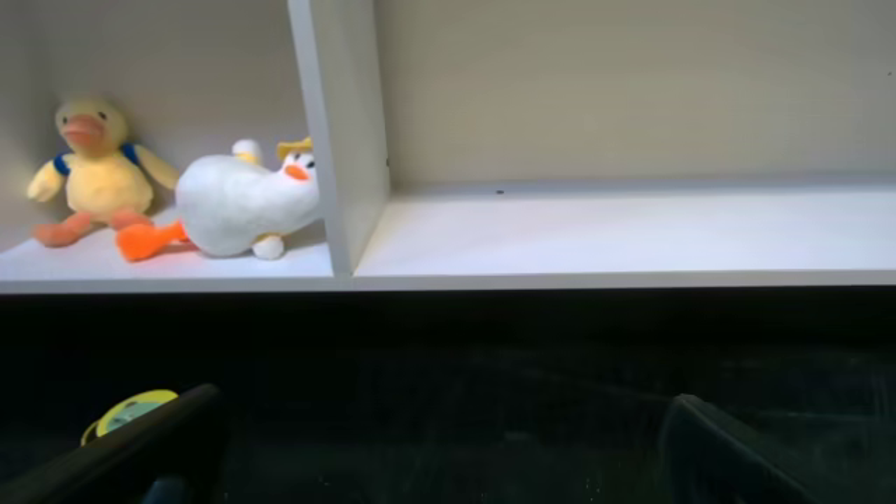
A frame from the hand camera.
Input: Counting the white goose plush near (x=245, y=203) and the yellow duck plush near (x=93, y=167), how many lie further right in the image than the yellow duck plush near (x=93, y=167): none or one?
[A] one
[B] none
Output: [A]
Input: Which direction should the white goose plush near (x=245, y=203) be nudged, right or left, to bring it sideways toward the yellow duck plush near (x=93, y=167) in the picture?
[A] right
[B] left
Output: [B]
